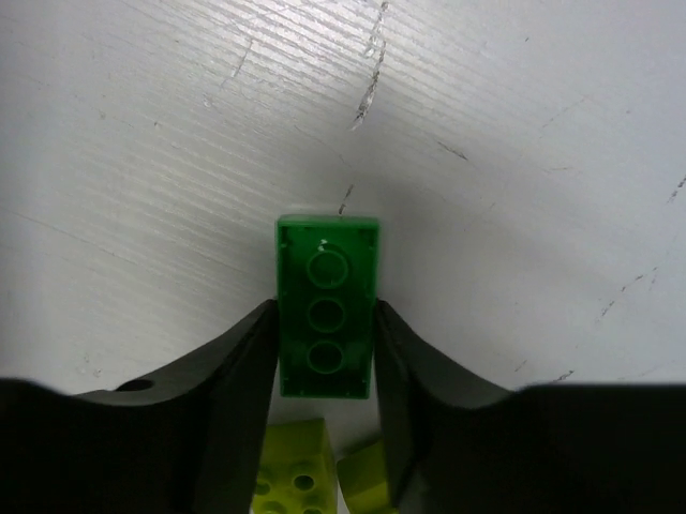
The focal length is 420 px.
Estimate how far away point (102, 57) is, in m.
0.12
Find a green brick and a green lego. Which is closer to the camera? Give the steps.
Green brick: at (362, 479), depth ≈ 15.7 cm
Green lego: at (327, 252), depth ≈ 12.9 cm
Comparison: 12.9 < 15.7
Answer: green lego
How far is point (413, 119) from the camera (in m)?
0.13
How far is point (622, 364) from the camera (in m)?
0.16
